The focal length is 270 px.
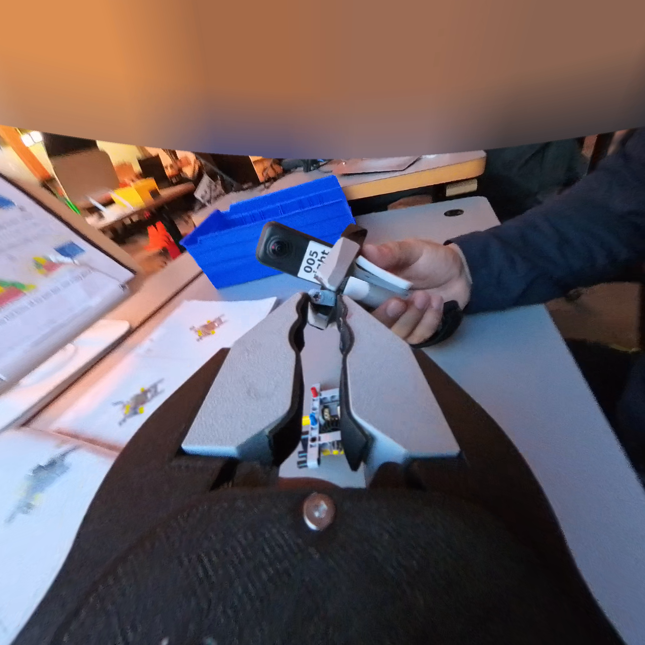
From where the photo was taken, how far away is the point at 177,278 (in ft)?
2.039

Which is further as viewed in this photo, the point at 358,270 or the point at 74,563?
the point at 358,270

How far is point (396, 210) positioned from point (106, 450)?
634 millimetres

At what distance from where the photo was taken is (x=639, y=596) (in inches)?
5.03

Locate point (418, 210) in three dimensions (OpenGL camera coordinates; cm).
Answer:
(20.3, 23.7, -57.4)

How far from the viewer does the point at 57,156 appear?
4.576 ft

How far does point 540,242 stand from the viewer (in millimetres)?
271

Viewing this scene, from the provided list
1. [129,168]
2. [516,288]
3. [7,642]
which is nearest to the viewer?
[7,642]

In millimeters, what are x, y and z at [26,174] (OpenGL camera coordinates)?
(-4994, 2498, -4569)

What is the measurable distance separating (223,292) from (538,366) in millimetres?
462

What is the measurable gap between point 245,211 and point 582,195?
0.570m

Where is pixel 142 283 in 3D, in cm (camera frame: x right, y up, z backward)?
(-31.5, 6.8, -47.3)

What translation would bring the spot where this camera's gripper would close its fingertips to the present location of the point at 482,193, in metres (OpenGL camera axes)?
(0.550, 0.428, -0.779)

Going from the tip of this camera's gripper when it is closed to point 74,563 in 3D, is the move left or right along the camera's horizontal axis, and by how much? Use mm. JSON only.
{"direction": "left", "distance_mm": 42}

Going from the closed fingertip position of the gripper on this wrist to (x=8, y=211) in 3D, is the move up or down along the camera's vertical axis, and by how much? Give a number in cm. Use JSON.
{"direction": "up", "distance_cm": 14.1}

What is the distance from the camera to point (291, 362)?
0.290 ft

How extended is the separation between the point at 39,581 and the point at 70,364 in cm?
34.0

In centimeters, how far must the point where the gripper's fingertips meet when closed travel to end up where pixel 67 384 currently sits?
44.6

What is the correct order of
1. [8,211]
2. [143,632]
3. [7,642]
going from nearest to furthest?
[143,632], [7,642], [8,211]

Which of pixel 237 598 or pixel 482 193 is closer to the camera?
pixel 237 598

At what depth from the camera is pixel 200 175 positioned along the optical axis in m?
4.601

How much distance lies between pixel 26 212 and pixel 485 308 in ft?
2.070

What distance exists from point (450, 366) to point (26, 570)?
354mm

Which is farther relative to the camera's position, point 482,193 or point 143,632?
point 482,193

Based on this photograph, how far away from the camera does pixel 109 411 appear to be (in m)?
0.312

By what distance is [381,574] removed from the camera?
43mm

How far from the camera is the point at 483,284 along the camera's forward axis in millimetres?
270
